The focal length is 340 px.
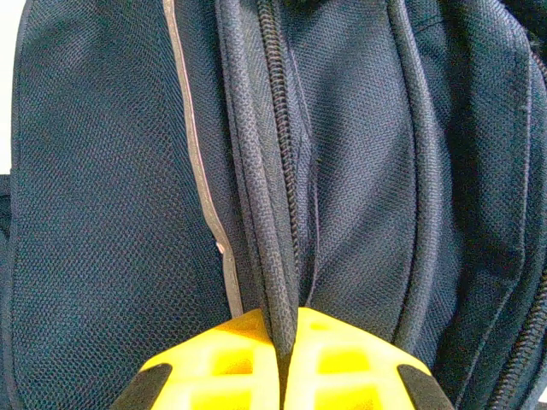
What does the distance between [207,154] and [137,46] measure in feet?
0.19

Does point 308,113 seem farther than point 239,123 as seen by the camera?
Yes

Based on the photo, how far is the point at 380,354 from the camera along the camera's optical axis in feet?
0.22

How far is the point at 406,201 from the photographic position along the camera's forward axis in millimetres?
111

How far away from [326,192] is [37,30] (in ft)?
0.45

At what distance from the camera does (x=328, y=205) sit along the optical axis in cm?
11.0

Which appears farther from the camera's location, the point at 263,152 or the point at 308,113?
the point at 308,113

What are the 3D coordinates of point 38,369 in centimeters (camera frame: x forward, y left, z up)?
(11.6, 8.1, -5.6)

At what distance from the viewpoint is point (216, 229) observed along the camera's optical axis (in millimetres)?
105

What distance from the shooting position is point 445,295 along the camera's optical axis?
114mm

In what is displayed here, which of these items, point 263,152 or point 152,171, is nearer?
point 263,152

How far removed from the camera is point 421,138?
0.11 m

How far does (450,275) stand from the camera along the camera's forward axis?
115 mm

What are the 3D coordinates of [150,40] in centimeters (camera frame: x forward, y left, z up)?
(12.0, 4.3, 6.0)

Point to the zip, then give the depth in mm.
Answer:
(278,102), 95 mm

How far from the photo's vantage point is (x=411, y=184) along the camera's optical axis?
11.2 cm
